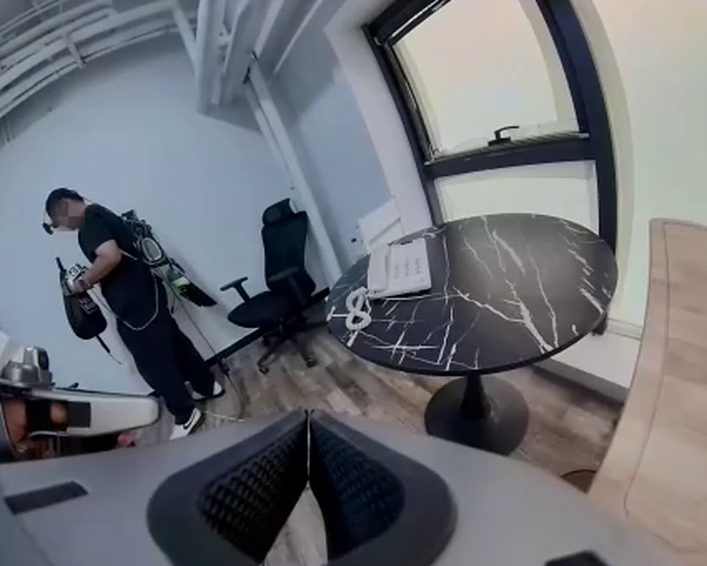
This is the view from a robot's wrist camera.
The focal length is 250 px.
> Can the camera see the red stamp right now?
No
> Which is more close to camera, the surface at (433, 313) or the surface at (100, 188)?
The surface at (433, 313)
> How far is the surface at (245, 402) from the surface at (300, 74)?
2162 mm
> Find a phone. Give the pixel, then the depth in millimeters.
(400, 268), 691 mm
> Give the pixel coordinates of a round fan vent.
The camera can't see the round fan vent from here.
> Find the round table and give the pixel.
(511, 297)
